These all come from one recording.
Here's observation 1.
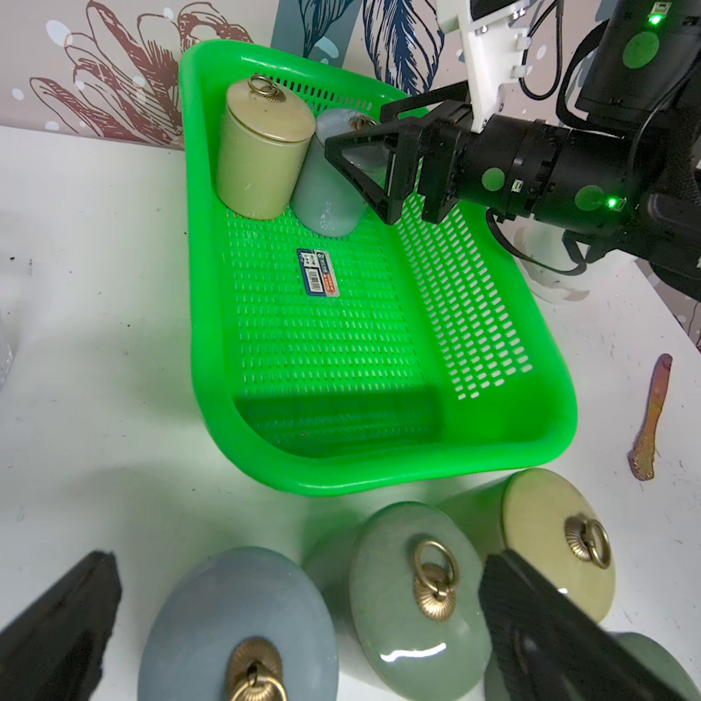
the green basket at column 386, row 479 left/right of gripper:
right
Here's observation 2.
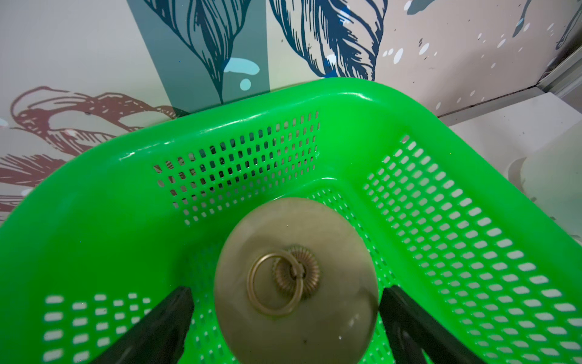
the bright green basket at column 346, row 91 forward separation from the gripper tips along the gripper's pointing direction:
4.5 in
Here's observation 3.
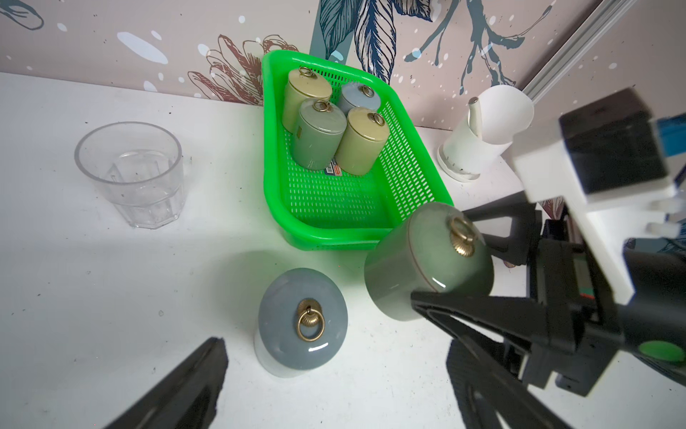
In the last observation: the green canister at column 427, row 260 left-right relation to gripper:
right
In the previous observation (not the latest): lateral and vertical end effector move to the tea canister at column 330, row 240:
0.9 in right, 0.6 in up
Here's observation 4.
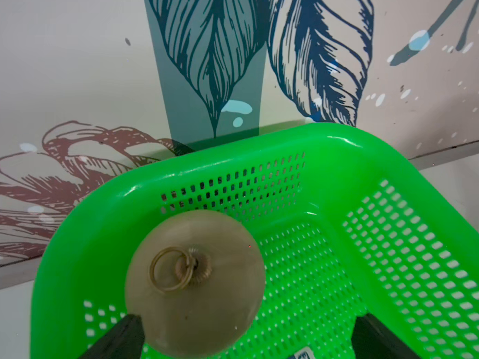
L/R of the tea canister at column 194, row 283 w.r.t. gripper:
left
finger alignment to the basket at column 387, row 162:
4.6 in right, 0.8 in up
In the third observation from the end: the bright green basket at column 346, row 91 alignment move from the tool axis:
1.9 in right, 2.8 in up
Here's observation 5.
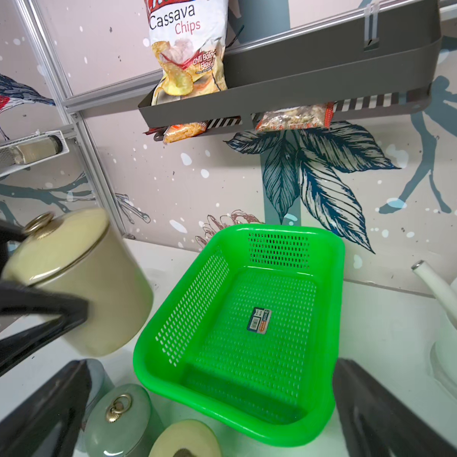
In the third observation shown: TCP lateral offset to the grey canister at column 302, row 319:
1.2 in left
